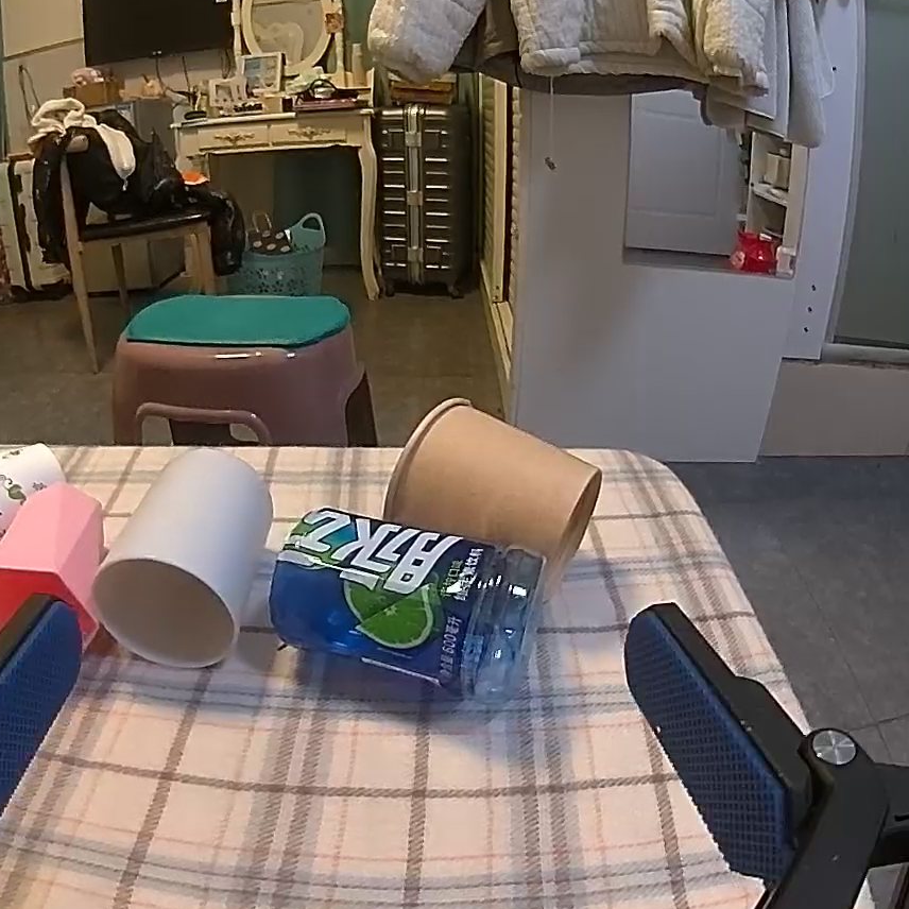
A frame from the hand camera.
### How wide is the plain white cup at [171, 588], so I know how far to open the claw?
66 millimeters

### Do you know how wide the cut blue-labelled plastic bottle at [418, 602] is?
61 millimeters

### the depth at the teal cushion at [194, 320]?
886 millimeters

